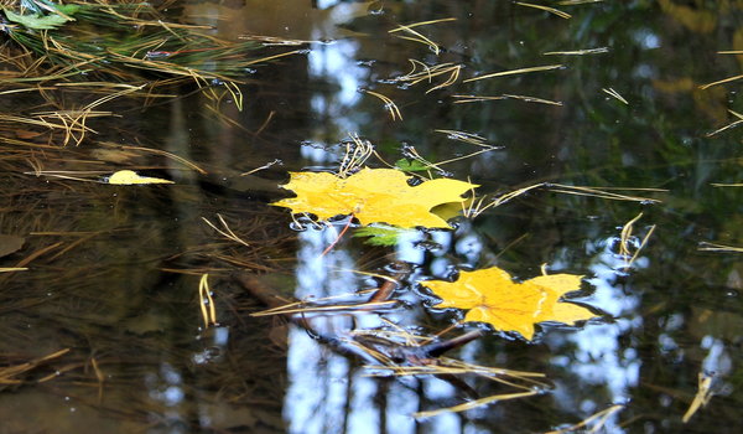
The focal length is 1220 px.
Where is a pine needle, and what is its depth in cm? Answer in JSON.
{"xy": [578, 52], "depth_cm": 100.0}
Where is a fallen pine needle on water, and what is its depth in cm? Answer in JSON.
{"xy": [476, 403], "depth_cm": 64.9}
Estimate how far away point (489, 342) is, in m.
0.68
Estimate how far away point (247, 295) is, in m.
0.71
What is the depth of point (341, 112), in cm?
88.9
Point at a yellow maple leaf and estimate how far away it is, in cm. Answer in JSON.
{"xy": [373, 197], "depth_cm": 77.8}
